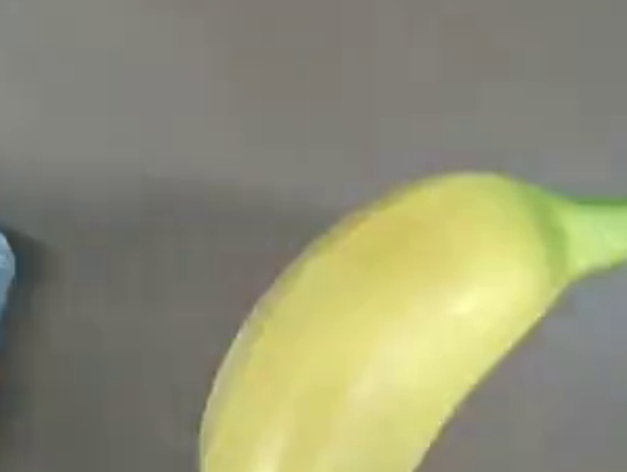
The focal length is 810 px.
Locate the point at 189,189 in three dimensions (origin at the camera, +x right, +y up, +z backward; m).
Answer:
(-0.059, 0.022, -0.396)

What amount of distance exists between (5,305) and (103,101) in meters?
0.108

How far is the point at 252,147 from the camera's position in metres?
0.396

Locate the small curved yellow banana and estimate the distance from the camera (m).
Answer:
[374,363], 0.117 m

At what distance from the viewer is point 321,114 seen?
39.6cm

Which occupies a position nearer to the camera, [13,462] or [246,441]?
[246,441]

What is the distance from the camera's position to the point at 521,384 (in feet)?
1.279

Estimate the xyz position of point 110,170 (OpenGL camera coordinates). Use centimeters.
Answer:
(-9.8, 3.1, -39.7)

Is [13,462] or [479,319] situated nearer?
[479,319]

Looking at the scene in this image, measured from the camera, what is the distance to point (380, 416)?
11.7 centimetres

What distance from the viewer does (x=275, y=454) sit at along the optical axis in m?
0.118

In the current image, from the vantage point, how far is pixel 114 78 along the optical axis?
39.8 cm

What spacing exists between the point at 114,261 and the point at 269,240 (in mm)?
76

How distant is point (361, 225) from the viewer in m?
0.130

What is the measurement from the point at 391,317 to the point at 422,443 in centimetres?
2.1

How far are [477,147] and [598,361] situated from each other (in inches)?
4.73

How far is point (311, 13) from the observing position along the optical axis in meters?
0.397
